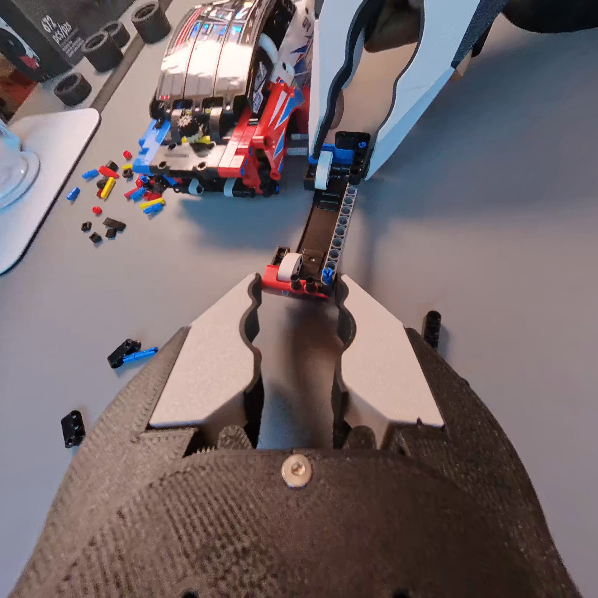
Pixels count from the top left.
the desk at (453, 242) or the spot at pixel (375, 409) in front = The spot at pixel (375, 409).
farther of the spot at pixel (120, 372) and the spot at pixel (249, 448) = The spot at pixel (120, 372).
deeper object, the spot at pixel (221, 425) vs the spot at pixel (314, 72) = The spot at pixel (314, 72).
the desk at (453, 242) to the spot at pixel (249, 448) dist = 16.3 cm.
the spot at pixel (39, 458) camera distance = 16.9 cm.
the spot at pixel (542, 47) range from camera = 19.2 cm.
